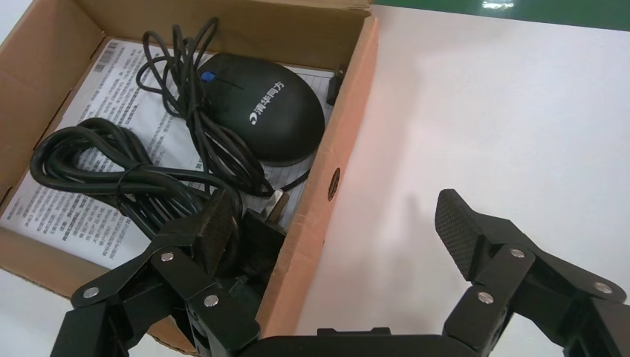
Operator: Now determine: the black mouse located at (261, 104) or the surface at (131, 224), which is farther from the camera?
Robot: The surface at (131, 224)
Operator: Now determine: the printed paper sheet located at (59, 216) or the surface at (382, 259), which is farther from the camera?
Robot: The printed paper sheet located at (59, 216)
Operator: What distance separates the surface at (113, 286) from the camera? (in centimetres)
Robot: Approx. 8.8 centimetres
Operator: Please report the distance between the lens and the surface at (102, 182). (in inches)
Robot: Approx. 7.7 inches
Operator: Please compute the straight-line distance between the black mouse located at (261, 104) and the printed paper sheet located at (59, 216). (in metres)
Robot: Approx. 0.169 metres
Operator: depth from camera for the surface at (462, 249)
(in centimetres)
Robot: Approx. 12.2 centimetres
